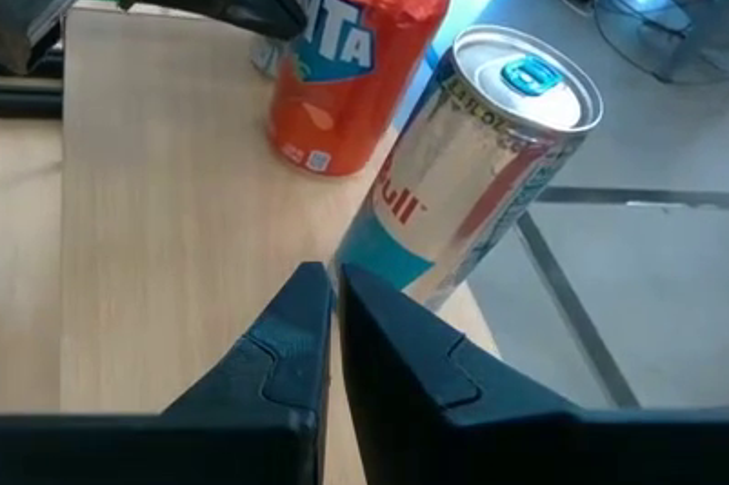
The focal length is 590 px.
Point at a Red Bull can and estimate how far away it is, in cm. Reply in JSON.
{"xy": [508, 109], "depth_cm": 17.4}
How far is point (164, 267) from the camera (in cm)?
26.5
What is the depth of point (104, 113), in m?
0.319
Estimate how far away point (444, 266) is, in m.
0.220
